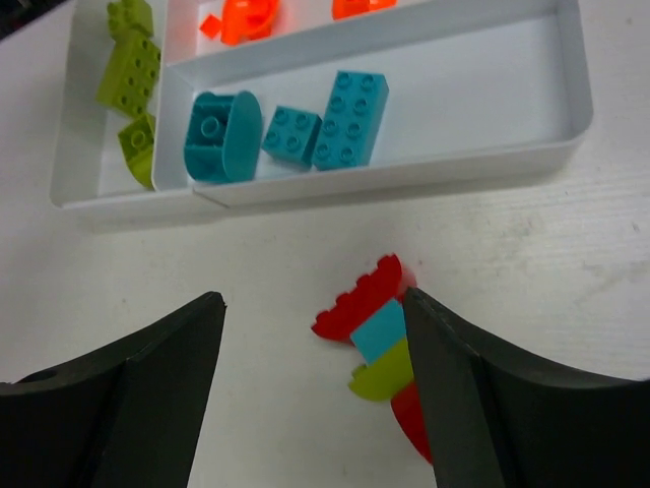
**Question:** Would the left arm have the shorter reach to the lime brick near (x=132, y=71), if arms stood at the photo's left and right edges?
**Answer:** yes

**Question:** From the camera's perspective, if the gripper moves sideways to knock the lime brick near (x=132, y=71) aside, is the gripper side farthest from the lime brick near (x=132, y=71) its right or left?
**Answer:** right

